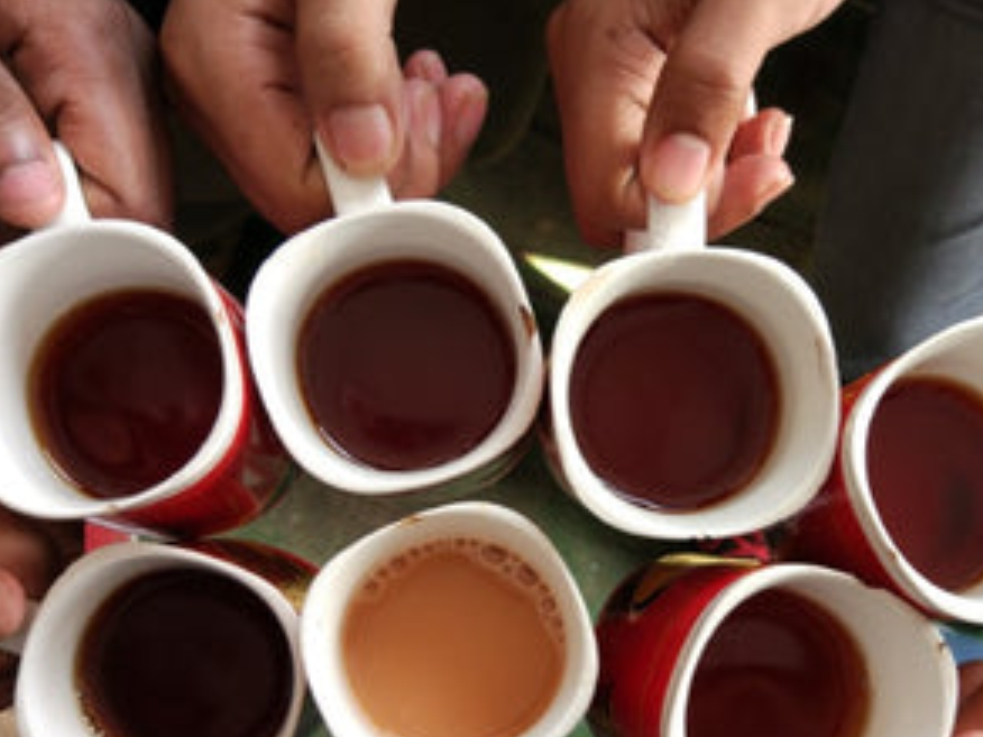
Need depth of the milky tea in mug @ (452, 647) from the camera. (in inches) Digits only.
14.2
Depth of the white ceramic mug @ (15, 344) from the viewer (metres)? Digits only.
0.328
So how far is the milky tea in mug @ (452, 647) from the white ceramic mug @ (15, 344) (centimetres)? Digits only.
15.5
